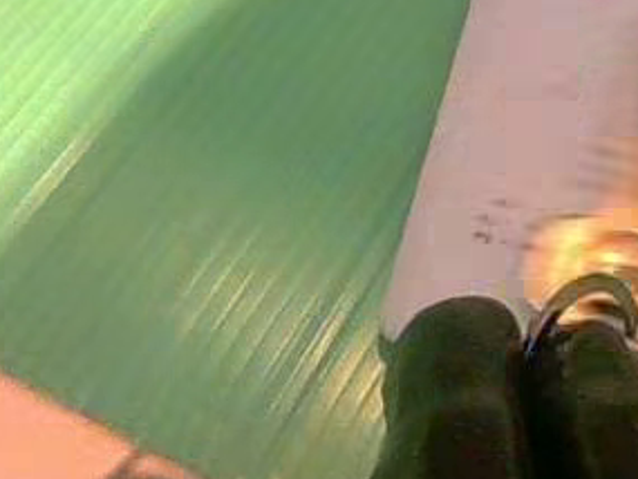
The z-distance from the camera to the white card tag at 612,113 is 12 centimeters.
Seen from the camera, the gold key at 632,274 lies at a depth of 11 centimeters.
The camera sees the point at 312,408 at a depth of 11 centimeters.
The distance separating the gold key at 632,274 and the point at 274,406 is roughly 5 centimeters.
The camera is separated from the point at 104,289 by 12 centimeters.
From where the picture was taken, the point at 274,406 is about 11 centimeters away.
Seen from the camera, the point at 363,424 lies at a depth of 11 centimeters.
